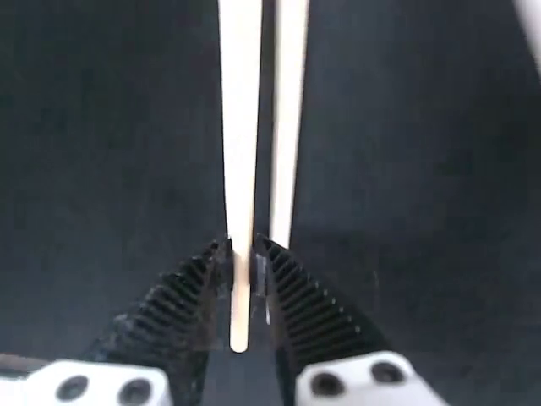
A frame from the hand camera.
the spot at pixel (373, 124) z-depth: 123 millimetres
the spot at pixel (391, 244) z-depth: 143 millimetres
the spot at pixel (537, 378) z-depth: 171 millimetres
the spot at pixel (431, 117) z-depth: 121 millimetres
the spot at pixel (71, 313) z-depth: 167 millimetres
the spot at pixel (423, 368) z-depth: 175 millimetres
